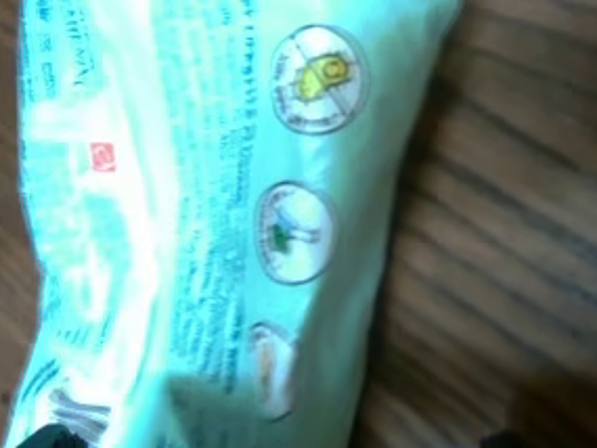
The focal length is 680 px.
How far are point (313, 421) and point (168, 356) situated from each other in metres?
0.023

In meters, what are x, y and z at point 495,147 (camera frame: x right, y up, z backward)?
(0.030, 0.012, -0.103)

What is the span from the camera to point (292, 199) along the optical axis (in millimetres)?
87

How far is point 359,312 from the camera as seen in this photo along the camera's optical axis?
0.334 feet

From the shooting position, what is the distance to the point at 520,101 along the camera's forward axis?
101 millimetres

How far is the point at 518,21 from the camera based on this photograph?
0.329ft

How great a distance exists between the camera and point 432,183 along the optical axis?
4.26 inches

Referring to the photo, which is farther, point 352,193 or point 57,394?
point 57,394

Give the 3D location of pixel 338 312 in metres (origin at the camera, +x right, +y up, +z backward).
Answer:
(0.006, -0.012, -0.096)

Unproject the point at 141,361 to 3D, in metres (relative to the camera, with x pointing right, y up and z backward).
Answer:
(-0.024, -0.021, -0.106)

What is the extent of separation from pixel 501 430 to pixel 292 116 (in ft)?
0.190

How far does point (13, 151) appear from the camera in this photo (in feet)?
0.545

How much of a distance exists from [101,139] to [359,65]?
46 millimetres

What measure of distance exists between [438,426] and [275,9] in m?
0.069

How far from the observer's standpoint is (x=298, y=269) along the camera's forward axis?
8.8 cm

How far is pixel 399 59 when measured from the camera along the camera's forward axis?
0.086 meters

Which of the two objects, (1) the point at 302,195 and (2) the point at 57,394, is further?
(2) the point at 57,394

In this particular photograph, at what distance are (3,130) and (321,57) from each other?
0.377ft

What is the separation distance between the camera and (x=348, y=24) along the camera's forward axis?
82 millimetres

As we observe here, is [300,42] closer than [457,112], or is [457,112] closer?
[300,42]
